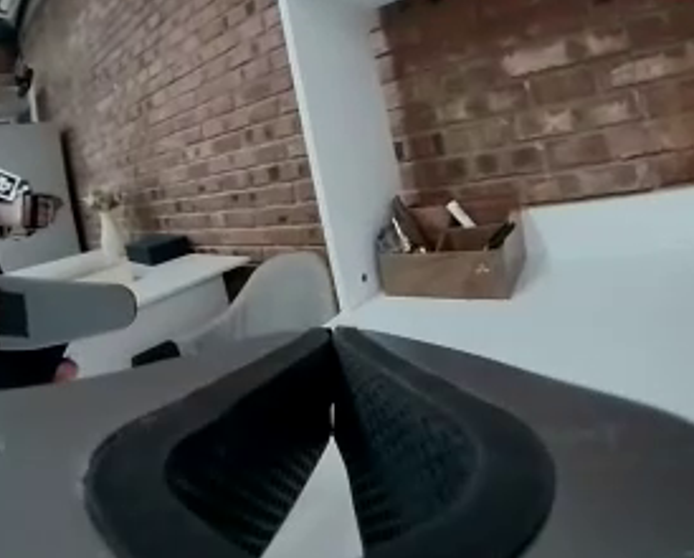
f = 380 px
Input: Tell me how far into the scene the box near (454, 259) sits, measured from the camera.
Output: approx. 21.4 in
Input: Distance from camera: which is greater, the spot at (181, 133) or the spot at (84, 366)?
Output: the spot at (181, 133)
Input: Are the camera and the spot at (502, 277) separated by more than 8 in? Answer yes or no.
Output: yes
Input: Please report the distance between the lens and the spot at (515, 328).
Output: approx. 18.3 in
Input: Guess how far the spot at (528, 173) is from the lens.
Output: approx. 25.9 in
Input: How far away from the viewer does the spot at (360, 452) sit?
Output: approx. 4.4 in
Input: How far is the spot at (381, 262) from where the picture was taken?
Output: approx. 24.2 in
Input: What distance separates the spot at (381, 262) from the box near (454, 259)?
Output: approx. 4.8 in
